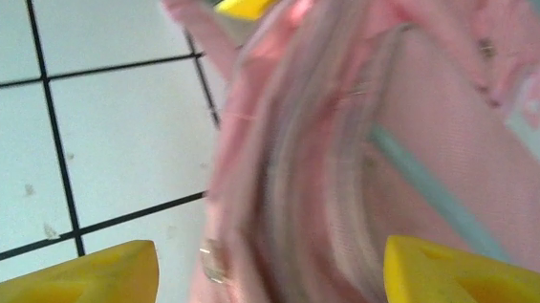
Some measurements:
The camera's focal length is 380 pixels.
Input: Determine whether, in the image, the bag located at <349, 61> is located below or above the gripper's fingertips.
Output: The bag located at <349, 61> appears above the gripper's fingertips in the image.
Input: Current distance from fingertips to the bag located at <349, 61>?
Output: 0.106 metres in a straight line.
